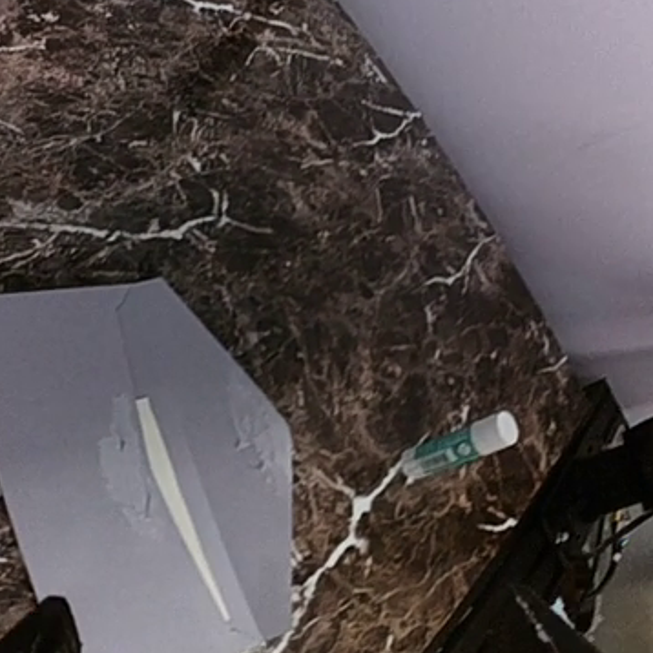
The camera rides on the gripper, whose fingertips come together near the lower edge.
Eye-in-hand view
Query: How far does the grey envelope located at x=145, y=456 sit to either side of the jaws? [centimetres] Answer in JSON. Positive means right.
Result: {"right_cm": -7.1}
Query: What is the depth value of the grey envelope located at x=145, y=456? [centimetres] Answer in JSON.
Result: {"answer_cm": 31.8}
